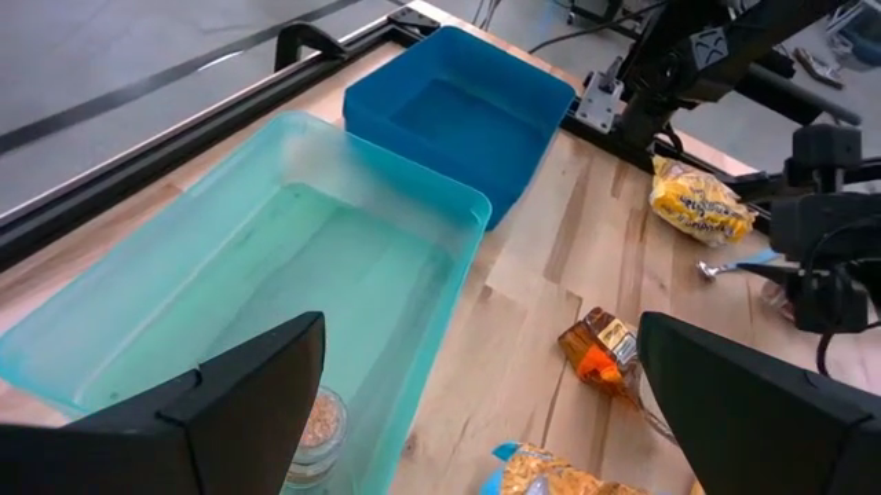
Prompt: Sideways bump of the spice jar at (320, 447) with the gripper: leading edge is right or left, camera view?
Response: left

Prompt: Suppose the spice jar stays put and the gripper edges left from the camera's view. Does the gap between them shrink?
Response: yes

